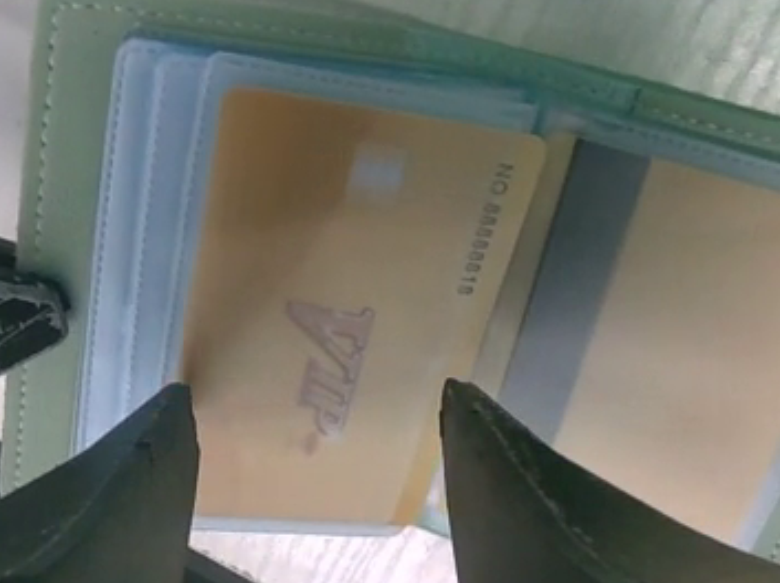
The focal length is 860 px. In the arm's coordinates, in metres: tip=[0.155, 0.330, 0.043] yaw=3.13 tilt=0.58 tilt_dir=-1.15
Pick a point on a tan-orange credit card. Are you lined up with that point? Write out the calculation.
Tan-orange credit card: pixel (361, 226)
Going straight down, the gripper lands at: (323, 372)
Error right in the picture: about 0.007 m
Error up in the picture: about 0.028 m
Picture right, in the arm's axes = (cos(yaw), sin(yaw)) = (cos(3.13), sin(3.13)) = (-1.000, 0.012)
Picture up, in the arm's axes = (-sin(yaw), cos(yaw)) = (-0.012, -1.000)
Move = error right * picture right + error up * picture up = 0.007 * (-1.000, 0.012) + 0.028 * (-0.012, -1.000) = (-0.007, -0.028) m
Target = tip + move = (0.155, 0.330) + (-0.007, -0.028) = (0.148, 0.302) m
Distance to move = sqrt((-0.007)^2 + (-0.028)^2) = 0.029 m
Lined up (within 0.02 m)? 0.029 >= 0.02, so no
